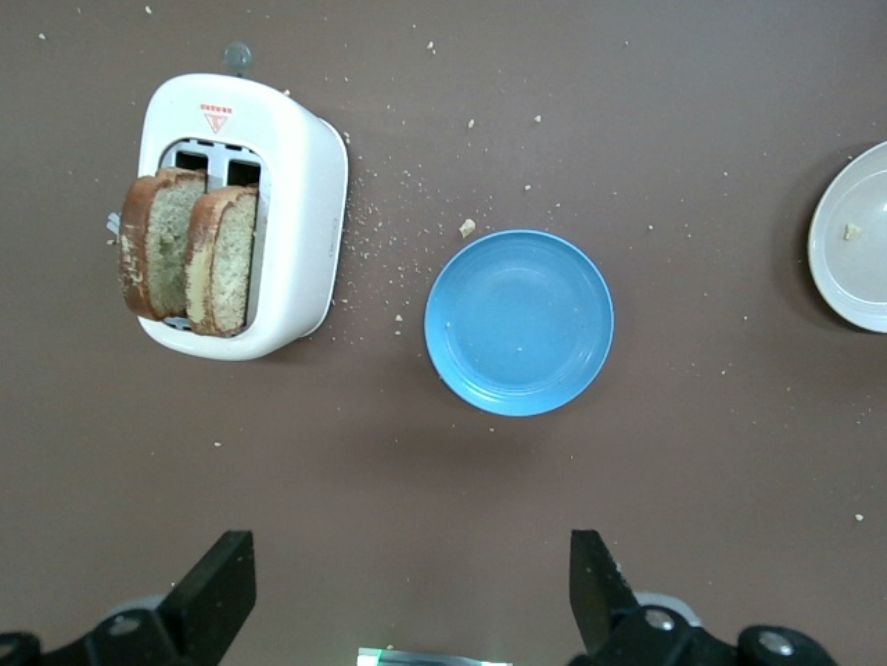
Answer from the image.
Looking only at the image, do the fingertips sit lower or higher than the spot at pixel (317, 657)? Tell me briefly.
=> The fingertips are higher in the image.
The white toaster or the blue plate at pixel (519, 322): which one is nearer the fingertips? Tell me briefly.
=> Looks like the white toaster.
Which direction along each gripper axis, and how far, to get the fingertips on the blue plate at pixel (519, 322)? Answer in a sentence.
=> It's 8.5 cm to the right, 4.3 cm up and 42.4 cm forward.
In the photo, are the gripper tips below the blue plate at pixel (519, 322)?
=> Yes.
